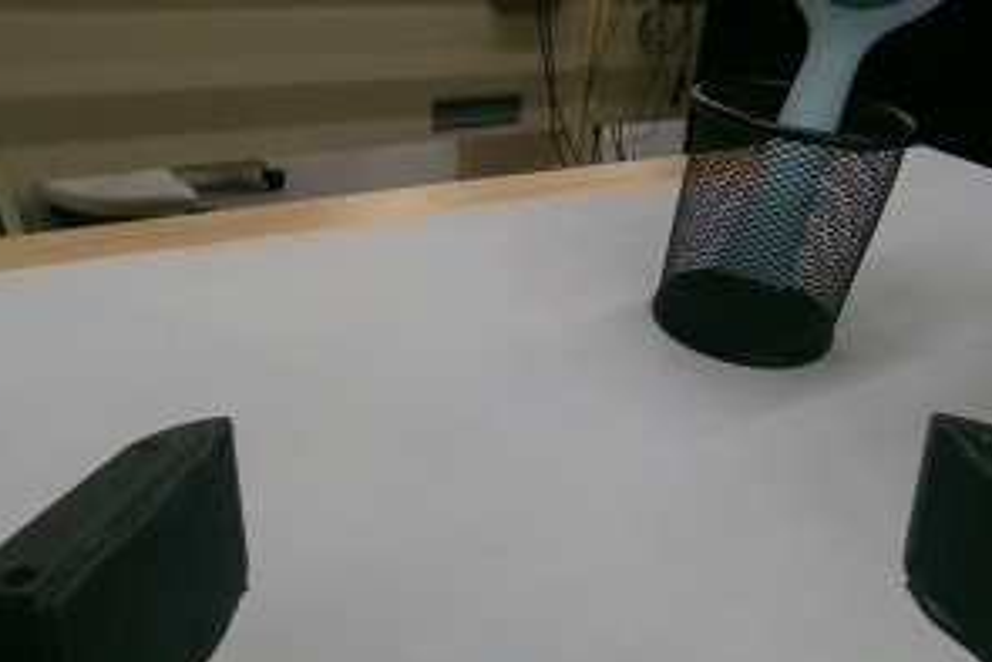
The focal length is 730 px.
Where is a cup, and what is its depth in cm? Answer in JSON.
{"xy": [785, 196], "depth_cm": 27.6}
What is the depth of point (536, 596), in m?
0.20
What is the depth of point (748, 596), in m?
0.21
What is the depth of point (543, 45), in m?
1.50
